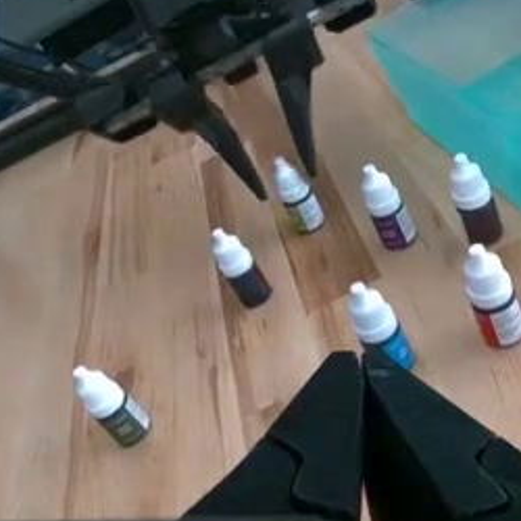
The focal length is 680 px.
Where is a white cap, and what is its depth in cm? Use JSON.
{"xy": [369, 311], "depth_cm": 27.6}
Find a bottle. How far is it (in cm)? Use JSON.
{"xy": [115, 409], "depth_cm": 31.8}
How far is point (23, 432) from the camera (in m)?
0.374
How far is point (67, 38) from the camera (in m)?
0.939
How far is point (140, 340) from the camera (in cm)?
39.5
